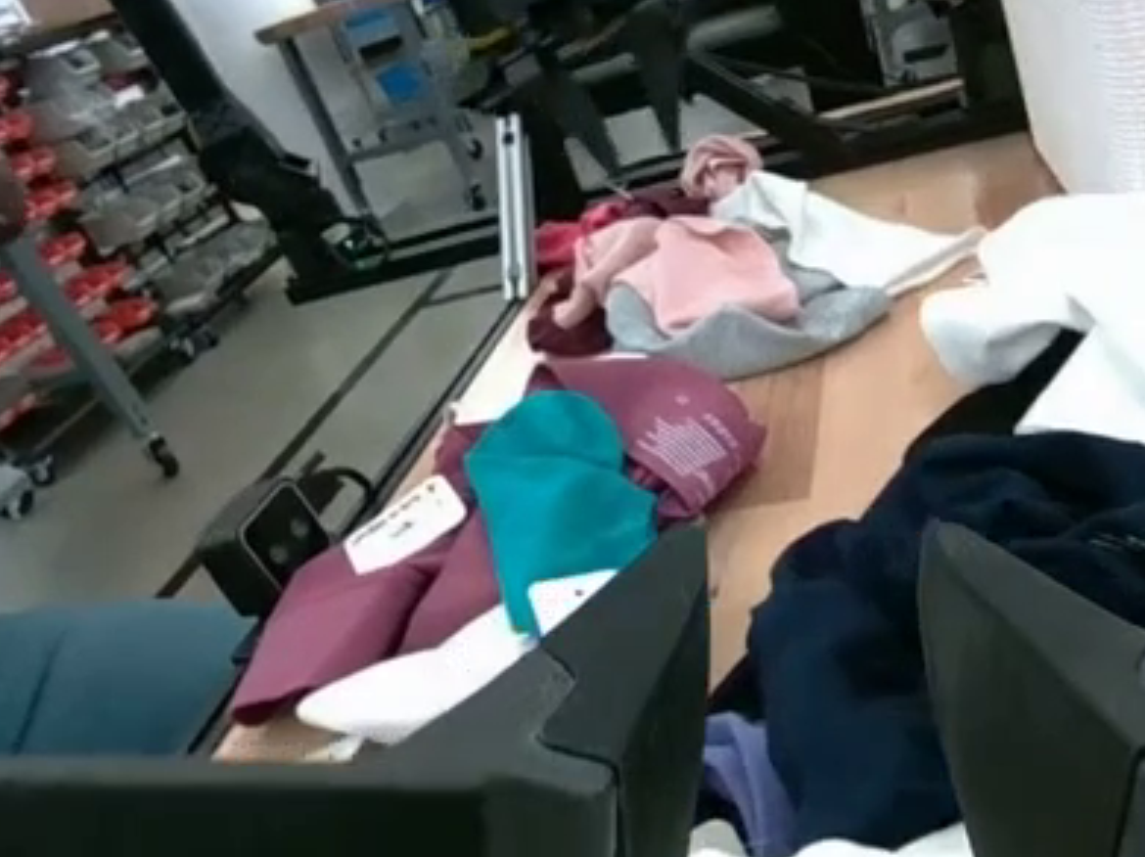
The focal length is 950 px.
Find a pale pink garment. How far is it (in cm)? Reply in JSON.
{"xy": [688, 259], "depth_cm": 54.5}
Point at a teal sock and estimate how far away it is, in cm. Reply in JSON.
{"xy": [565, 506], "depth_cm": 36.4}
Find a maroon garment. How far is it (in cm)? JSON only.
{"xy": [347, 620], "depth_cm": 35.9}
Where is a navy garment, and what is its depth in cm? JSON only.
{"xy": [870, 749], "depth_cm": 20.5}
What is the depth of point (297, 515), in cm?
43.5
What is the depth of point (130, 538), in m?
2.524
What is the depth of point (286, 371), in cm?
330.1
